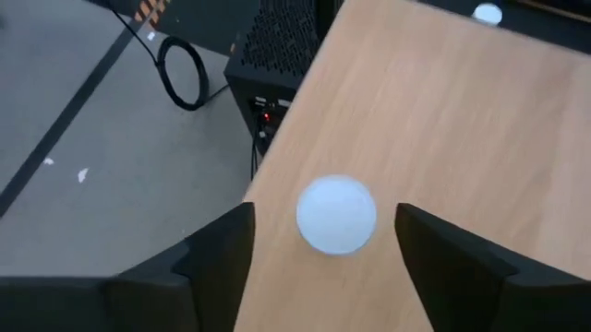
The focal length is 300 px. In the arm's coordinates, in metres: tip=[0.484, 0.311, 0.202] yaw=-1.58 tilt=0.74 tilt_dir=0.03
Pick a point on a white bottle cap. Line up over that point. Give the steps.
White bottle cap: at (336, 214)
Spot straight below the gripper: (325, 220)
Error right in the image ≈ 0.003 m
Error up in the image ≈ -0.001 m
Image right, in the arm's axes = (cos(yaw), sin(yaw)) = (cos(-1.58), sin(-1.58)) = (-0.009, -1.000)
Image up, in the arm's axes = (-sin(yaw), cos(yaw)) = (1.000, -0.009)
Move = error right × image right + error up × image up = 0.003 × (-0.009, -1.000) + (-0.001) × (1.000, -0.009) = (-0.001, -0.003) m
Target = tip + move = (0.484, 0.311) + (-0.001, -0.003) = (0.483, 0.308) m
Distance to move = √((-0.001)² + (-0.003)²) = 0.003 m
Lined up before the move (within 0.02 m)? 0.003 < 0.02, so yes
